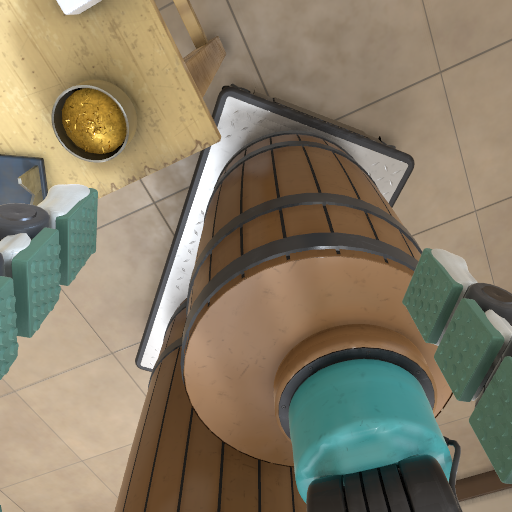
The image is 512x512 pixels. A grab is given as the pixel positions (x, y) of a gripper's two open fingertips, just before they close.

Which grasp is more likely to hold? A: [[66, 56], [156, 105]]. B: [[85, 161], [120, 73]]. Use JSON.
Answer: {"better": "B", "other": "slips"}

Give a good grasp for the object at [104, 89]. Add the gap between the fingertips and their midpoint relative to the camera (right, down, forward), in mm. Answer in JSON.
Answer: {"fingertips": [[65, 74], [131, 158]], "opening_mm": 86, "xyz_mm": [-138, -122, 408]}

